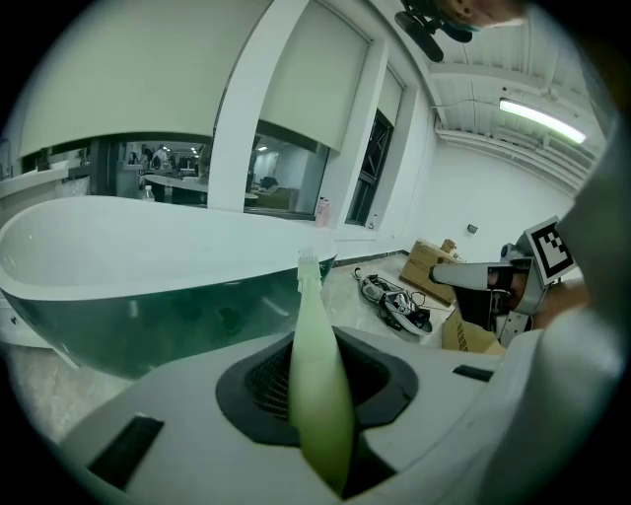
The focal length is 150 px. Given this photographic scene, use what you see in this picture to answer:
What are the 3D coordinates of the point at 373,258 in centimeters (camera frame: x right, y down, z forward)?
(85.5, 7.2, 214.9)

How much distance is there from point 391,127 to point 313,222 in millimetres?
1673

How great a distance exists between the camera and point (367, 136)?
1.054 meters

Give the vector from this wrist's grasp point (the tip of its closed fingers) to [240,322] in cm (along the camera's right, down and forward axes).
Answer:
(-19.9, 11.8, 22.4)

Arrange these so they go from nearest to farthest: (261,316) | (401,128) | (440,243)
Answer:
(261,316), (401,128), (440,243)

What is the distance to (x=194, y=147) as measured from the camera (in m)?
0.702

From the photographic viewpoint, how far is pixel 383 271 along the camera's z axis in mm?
1851

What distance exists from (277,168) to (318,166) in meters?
0.441

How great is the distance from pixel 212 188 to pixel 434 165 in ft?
11.660

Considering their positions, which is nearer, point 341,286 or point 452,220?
point 341,286

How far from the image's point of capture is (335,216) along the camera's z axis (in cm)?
133.9

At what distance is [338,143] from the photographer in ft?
3.698

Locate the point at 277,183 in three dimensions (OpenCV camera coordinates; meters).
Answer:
(-0.339, -0.621, 1.228)

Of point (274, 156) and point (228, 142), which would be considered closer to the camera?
point (228, 142)

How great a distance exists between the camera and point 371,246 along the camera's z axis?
193.4cm

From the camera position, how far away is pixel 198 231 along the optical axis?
643 millimetres

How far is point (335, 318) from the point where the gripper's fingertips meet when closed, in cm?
93.1

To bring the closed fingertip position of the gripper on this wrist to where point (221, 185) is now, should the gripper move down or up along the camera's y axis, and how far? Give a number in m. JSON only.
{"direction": "up", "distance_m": 0.423}

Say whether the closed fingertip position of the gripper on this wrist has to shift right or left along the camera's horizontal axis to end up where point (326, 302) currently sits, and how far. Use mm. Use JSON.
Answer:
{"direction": "right", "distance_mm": 73}

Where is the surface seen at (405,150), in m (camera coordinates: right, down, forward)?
(1.122, -1.299, 1.482)

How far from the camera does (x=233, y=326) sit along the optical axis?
0.325 metres

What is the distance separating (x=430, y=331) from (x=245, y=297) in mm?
1240

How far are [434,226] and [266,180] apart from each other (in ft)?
9.942

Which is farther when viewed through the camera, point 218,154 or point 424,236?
point 424,236

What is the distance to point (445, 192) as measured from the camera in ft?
7.236

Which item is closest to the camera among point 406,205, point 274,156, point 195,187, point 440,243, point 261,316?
point 261,316

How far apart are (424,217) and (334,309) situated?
2783 mm
